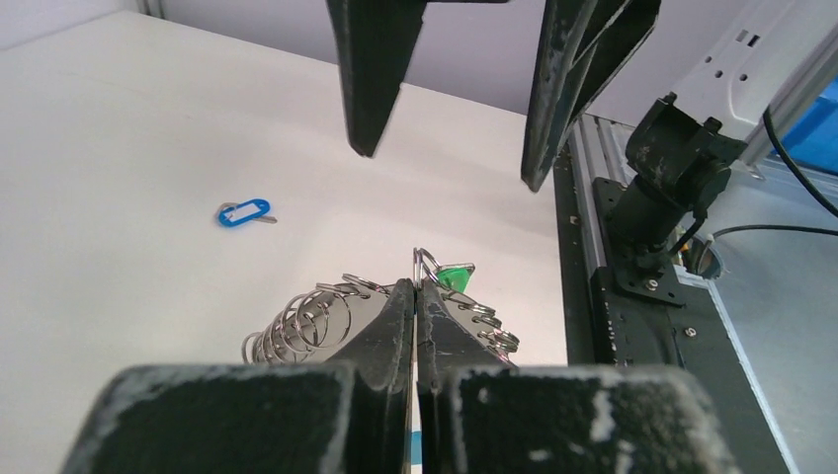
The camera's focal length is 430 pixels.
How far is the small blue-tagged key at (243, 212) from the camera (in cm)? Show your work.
True size ≈ 4.6 cm
Edges: (219, 220), (269, 205)
Size in pixels = √((269 − 219)² + (220 − 205)²) = 52 px
Distance = focal length × true size / size in pixels = 430 × 4.6 / 52 = 38.0 cm
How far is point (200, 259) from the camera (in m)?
0.346
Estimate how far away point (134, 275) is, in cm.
32.4
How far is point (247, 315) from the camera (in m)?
0.317
